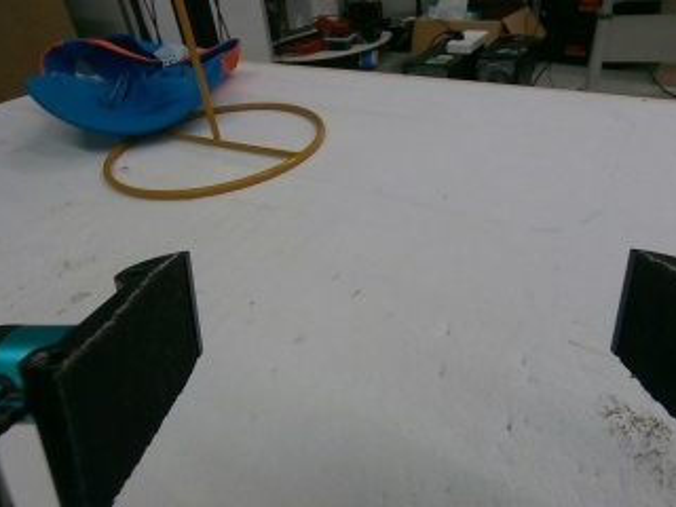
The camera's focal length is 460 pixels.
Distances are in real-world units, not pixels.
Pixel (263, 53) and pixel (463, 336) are 1678 mm apart.
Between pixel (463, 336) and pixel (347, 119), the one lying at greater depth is pixel (347, 119).
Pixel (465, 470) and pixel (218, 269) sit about 140 mm from each other.
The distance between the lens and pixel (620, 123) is 299 mm.
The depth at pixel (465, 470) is 128 mm.
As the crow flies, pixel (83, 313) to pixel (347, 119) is 237 mm.
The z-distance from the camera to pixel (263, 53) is 1640 mm.
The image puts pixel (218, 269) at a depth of 218 mm.
